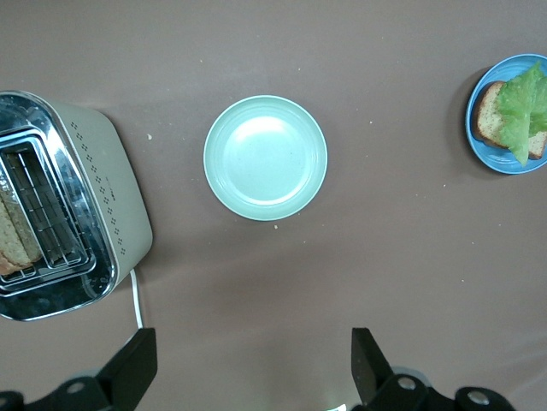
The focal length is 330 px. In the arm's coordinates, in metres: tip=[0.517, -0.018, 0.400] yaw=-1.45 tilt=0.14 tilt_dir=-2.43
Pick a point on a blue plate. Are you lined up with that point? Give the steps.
Blue plate: at (265, 153)
Where the gripper would land: (250, 197)
Gap right in the image ≈ 0.027 m
Gap up in the image ≈ 0.072 m
Image right, in the arm's axes = (cos(yaw), sin(yaw)) = (cos(-1.45), sin(-1.45)) = (0.121, -0.993)
Image up, in the arm's axes = (-sin(yaw), cos(yaw)) = (0.993, 0.121)
Move = gap right · image right + gap up · image up = 0.027 · (0.121, -0.993) + 0.072 · (0.993, 0.121) = (0.075, -0.018) m
Goal = tip + move = (0.517, -0.018) + (0.075, -0.018) = (0.592, -0.036) m
Distance to move = √(0.075² + (-0.018)²) = 0.077 m
Lined up (within 0.02 m)? 0.077 ≥ 0.02, so no
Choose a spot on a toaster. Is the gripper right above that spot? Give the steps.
Toaster: at (69, 183)
Where the gripper would land: (250, 197)
Gap right in the image ≈ -0.195 m
Gap up in the image ≈ 0.054 m
Image right, in the arm's axes = (cos(yaw), sin(yaw)) = (cos(-1.45), sin(-1.45)) = (0.121, -0.993)
Image up, in the arm's axes = (-sin(yaw), cos(yaw)) = (0.993, 0.121)
Move = gap right · image right + gap up · image up = -0.195 · (0.121, -0.993) + 0.054 · (0.993, 0.121) = (0.030, 0.200) m
Goal = tip + move = (0.517, -0.018) + (0.030, 0.200) = (0.547, 0.182) m
Distance to move = √(0.030² + 0.200²) = 0.202 m
Lined up (within 0.02 m)? 0.202 ≥ 0.02, so no
